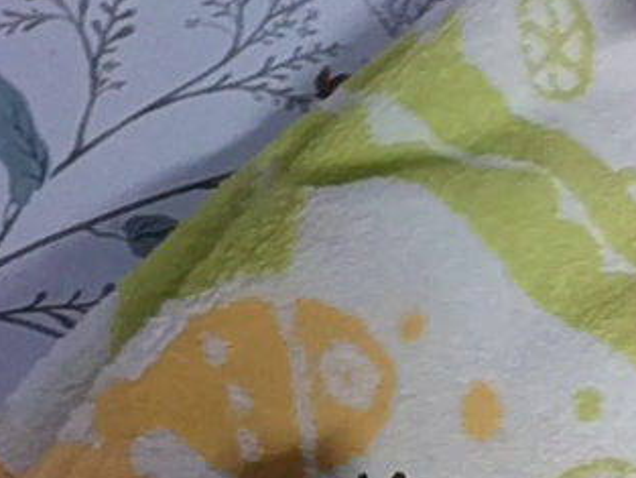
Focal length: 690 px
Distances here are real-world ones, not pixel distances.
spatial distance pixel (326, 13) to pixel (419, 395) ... 9.6 cm.
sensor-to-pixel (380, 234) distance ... 12.0 cm.
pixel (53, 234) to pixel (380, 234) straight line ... 6.2 cm.
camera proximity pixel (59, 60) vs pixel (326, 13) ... Pixel (59, 60).
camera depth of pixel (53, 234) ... 12.6 cm.
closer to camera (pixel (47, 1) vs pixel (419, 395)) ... Pixel (419, 395).
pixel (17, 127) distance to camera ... 13.0 cm.
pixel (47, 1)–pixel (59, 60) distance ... 1.6 cm.
